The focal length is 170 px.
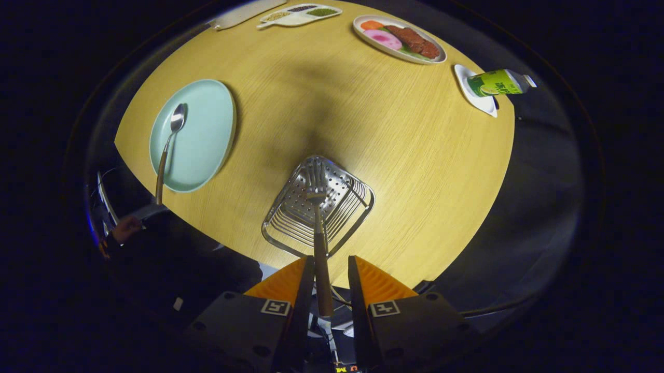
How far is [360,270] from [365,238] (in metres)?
0.161

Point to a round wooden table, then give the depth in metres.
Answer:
(404, 155), 0.238 metres

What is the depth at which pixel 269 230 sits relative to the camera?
9.81 inches

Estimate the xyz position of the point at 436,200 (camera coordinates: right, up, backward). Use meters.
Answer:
(0.174, -0.015, -0.263)

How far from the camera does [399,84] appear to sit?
0.676 ft

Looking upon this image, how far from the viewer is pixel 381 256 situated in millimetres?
284

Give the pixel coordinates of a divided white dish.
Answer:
[301,14]

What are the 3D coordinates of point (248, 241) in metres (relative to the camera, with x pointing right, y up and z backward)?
(-0.150, -0.095, -0.253)

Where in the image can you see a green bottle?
(498, 83)

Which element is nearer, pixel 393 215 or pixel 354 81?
pixel 354 81

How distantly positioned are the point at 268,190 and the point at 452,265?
456 millimetres

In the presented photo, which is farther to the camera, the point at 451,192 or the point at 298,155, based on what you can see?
the point at 451,192

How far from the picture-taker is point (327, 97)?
0.207m

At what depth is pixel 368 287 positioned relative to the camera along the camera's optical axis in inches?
3.51

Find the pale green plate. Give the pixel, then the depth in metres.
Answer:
(208,135), 0.194 metres

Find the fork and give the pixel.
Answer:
(320, 243)

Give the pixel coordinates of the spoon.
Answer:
(171, 135)

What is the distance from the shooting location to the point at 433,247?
0.293 m

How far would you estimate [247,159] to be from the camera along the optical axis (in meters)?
0.219

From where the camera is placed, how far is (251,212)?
240 mm

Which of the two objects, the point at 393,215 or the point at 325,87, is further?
the point at 393,215

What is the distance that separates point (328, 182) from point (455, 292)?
559mm

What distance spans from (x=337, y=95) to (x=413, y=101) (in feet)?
0.401
